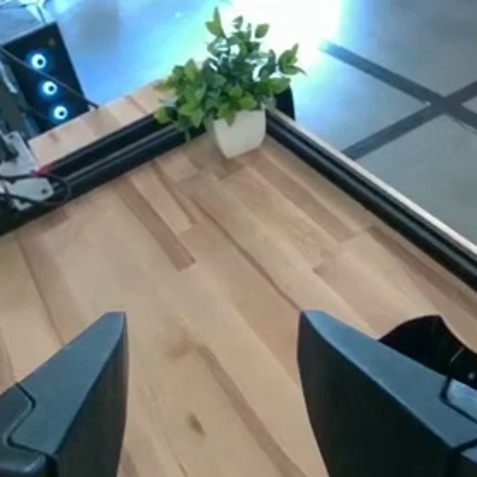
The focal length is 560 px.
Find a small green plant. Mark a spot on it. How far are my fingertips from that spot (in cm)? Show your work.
Where the fingertips would meet: at (227, 341), depth: about 10.9 cm
Small green plant: at (228, 85), depth: about 62.9 cm
Ahead = object depth - fingertip depth = 62.9 - 10.9 = 52.0 cm
Right of the fingertips: about 5.2 cm
Down from the fingertips: about -19.8 cm
Straight-line distance = sqrt(ahead^2 + right^2 + down^2) = sqrt(52.0^2 + 5.2^2 + (-19.8)^2) = 55.9 cm
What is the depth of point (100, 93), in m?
2.692
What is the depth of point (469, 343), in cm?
47.0
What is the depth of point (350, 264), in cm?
55.8
